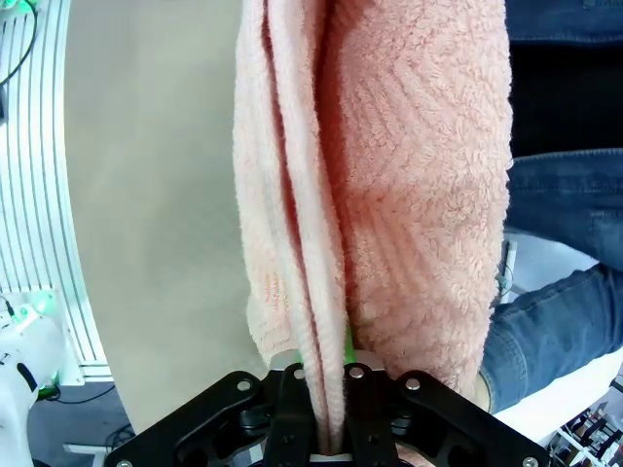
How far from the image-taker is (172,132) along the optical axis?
0.469 meters

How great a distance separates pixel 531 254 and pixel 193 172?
2.137 metres

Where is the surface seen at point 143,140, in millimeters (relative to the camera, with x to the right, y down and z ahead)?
(-248, -146, 460)

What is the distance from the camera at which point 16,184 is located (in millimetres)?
524

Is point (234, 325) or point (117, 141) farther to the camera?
point (234, 325)

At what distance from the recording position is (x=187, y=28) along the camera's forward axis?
0.433 meters

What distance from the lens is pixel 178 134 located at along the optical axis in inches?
18.60

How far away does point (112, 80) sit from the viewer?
42.3 centimetres

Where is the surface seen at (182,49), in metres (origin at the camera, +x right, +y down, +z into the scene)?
(-0.192, -0.281, 0.440)

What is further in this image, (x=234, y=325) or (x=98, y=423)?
(x=98, y=423)

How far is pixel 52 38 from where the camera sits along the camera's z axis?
0.472 meters

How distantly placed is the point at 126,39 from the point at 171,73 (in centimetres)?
9.8

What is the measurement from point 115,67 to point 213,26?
15.9 cm

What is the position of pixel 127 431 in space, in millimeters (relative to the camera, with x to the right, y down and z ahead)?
(-1034, 1064, 1557)

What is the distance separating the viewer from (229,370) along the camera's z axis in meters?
0.586

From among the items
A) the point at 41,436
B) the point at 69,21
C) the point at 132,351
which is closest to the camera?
the point at 69,21

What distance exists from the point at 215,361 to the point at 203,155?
34.7 cm

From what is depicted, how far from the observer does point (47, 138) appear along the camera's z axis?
0.525 m

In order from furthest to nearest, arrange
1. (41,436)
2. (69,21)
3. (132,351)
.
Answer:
(41,436)
(132,351)
(69,21)

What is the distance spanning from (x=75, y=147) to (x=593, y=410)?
4.086 metres

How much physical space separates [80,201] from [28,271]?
0.987 ft

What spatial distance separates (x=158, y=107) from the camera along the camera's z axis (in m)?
0.454

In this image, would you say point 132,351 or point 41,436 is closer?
point 132,351
